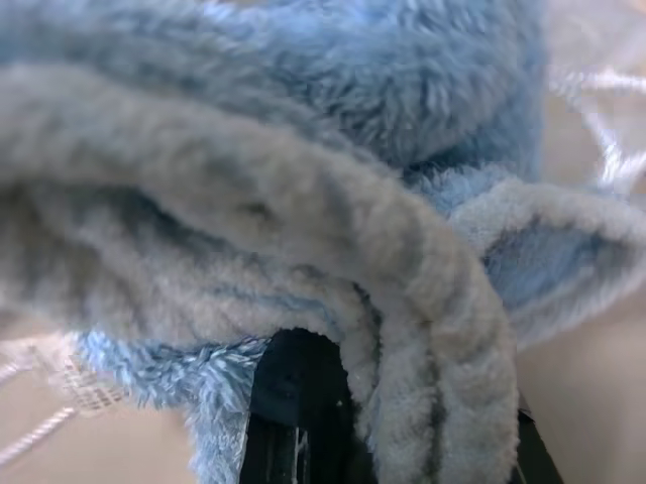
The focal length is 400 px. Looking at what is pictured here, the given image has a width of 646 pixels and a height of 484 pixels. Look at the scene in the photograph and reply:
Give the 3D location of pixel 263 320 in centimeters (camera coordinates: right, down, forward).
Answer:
(-1.0, 1.3, 6.9)

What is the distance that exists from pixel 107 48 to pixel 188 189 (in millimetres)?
26

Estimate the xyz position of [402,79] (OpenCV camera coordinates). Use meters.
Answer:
(0.013, -0.025, 0.061)

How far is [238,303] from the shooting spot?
6.8 cm

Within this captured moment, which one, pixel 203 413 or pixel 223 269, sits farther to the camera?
pixel 203 413

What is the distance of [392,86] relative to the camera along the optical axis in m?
0.062

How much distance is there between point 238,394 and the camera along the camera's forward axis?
8.5 centimetres

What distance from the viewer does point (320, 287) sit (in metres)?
0.065

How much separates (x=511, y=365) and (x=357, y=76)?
0.048 meters

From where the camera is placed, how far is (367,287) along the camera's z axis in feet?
0.199

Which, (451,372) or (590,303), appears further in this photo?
(590,303)

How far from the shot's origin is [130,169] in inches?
2.41

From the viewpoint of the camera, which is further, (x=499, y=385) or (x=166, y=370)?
(x=166, y=370)

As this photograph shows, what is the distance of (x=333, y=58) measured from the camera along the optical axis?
0.062 m

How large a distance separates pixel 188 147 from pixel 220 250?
17 mm

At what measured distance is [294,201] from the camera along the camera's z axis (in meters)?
0.060

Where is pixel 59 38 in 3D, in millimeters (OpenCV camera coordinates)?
(-40, -31, 60)

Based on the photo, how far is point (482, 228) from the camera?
63 mm

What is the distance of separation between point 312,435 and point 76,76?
6.6cm
